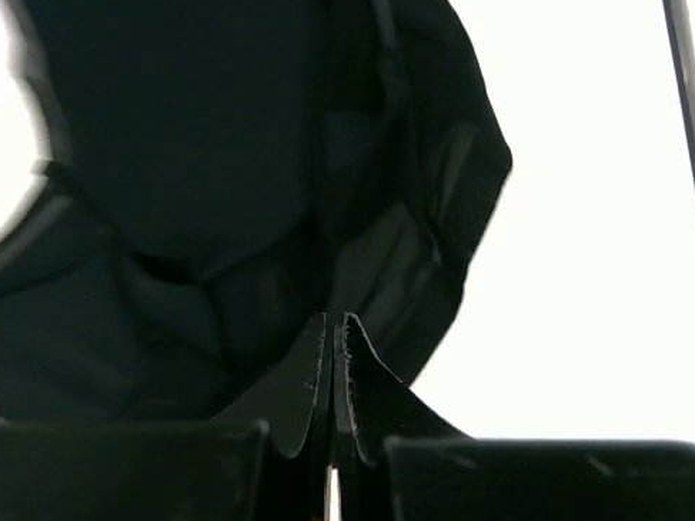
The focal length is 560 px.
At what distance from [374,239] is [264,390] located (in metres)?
0.119

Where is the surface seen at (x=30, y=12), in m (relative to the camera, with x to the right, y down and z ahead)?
(-0.104, -0.081, 0.178)

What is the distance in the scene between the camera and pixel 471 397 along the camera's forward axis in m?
0.227

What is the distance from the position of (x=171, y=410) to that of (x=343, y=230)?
0.319ft

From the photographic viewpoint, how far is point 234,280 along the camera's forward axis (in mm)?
197

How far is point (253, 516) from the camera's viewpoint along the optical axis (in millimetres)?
35

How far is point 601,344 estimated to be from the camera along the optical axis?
0.211 metres

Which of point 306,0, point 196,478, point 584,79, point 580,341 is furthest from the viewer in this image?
point 580,341

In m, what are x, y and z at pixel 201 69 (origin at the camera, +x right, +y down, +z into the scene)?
(-0.047, -0.062, 0.177)

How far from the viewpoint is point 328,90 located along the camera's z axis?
0.574ft

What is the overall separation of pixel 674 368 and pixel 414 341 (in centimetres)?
9.6

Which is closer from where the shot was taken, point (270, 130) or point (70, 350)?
point (270, 130)

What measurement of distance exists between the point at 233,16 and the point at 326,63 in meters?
0.033

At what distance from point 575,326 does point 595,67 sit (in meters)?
0.092

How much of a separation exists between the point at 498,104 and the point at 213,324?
5.05 inches

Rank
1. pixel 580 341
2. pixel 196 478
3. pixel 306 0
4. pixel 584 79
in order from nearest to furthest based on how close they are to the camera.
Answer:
pixel 196 478 → pixel 306 0 → pixel 584 79 → pixel 580 341

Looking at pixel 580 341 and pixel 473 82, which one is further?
pixel 580 341

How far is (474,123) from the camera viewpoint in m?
0.190

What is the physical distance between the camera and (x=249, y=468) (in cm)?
3.5

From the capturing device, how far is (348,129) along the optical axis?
0.180m

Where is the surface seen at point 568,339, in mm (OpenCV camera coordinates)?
(84, 30, 213)

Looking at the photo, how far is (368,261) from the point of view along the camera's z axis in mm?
208

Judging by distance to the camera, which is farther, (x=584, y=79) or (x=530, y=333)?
(x=530, y=333)
